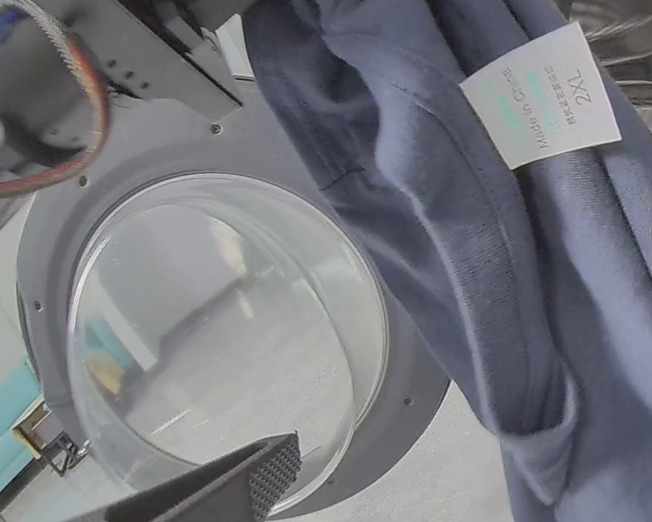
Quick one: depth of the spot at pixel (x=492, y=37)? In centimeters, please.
approximately 8.2cm
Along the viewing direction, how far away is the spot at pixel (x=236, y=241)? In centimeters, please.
approximately 34.0cm
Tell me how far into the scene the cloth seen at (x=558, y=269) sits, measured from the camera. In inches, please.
approximately 3.9in
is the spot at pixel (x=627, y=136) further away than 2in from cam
yes
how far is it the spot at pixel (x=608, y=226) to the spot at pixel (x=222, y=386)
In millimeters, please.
approximately 366mm
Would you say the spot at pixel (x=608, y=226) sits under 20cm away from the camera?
yes
